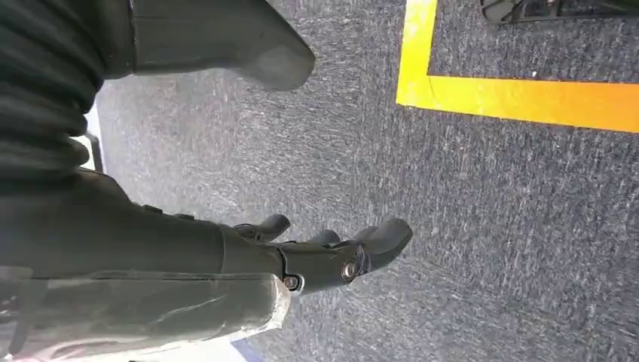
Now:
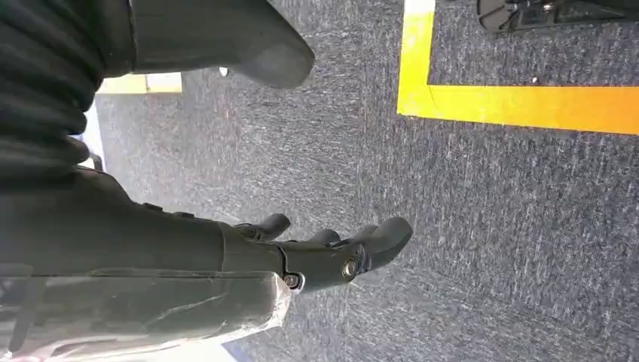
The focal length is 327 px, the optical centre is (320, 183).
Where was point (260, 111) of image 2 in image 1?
[259, 96]
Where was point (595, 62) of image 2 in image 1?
[596, 57]
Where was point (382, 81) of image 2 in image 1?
[382, 70]
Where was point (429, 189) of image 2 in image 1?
[424, 180]
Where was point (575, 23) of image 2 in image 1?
[578, 17]
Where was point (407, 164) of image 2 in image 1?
[404, 155]
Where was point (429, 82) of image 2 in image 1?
[429, 73]
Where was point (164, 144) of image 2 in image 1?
[162, 126]
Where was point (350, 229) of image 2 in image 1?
[345, 219]
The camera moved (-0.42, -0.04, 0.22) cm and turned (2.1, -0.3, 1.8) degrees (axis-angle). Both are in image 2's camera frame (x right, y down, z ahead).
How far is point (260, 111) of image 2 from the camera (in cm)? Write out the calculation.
In image 1: (259, 96)
Lens distortion: small
With the camera's turn undone = (259, 96) rotated by (-2.1, 0.3, -1.8) degrees = (259, 111)
Disparity in x = 259 - 260 = -1 px, too small to triangulate
Depth: about 95.2 cm
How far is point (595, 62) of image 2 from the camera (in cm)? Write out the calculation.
In image 1: (596, 57)
Lens distortion: small
With the camera's turn undone = (596, 57) rotated by (-2.1, 0.3, -1.8) degrees = (591, 62)
Disparity in x = 591 - 595 = -4 px, too small to triangulate
Depth: about 42.3 cm
